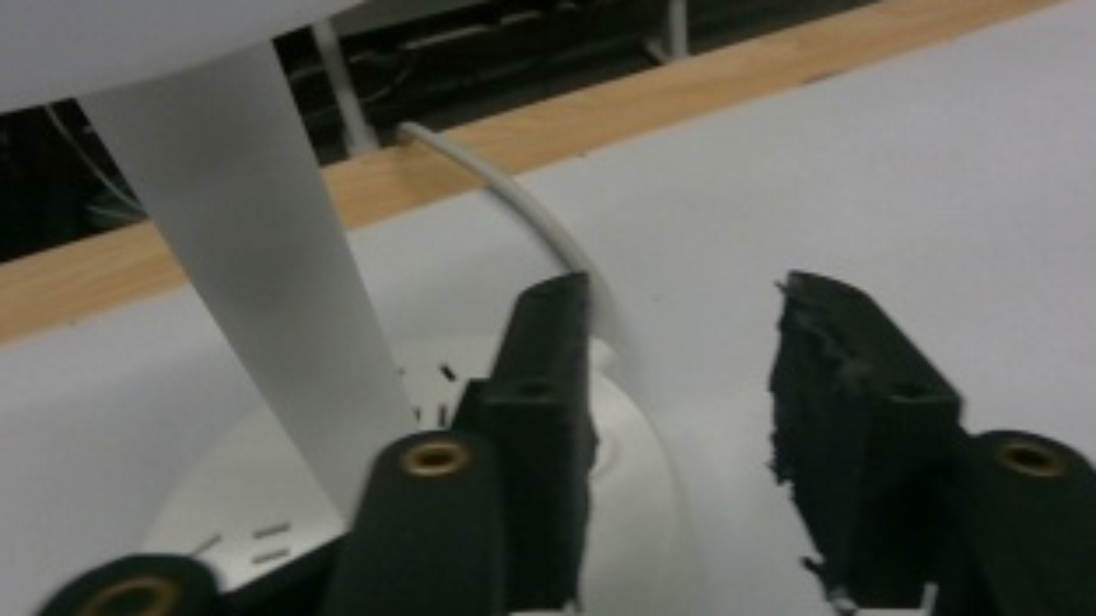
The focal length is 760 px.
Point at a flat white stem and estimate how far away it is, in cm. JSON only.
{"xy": [250, 260], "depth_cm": 10.5}
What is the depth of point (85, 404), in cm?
23.9
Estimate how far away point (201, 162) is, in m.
0.10
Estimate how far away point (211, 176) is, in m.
0.10
